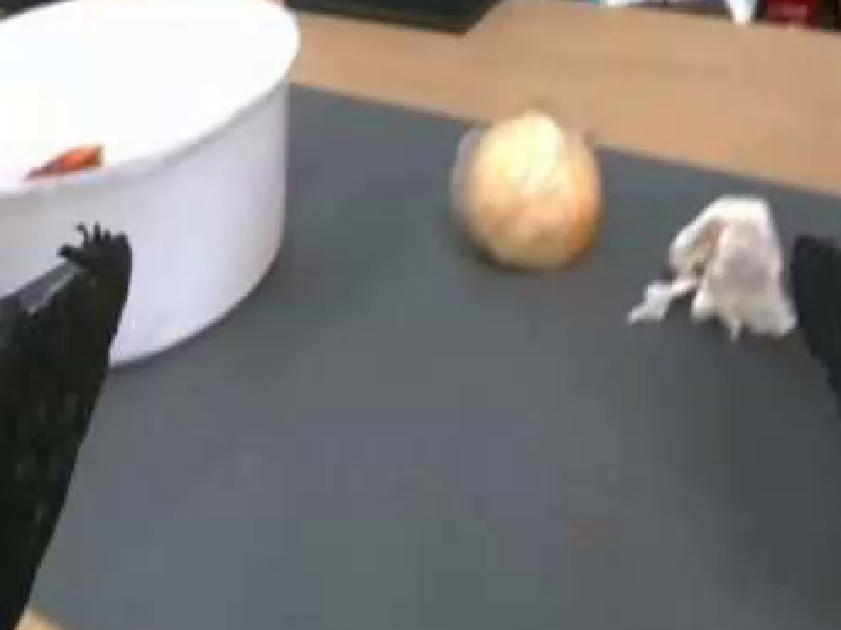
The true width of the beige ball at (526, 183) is 8.3 cm.
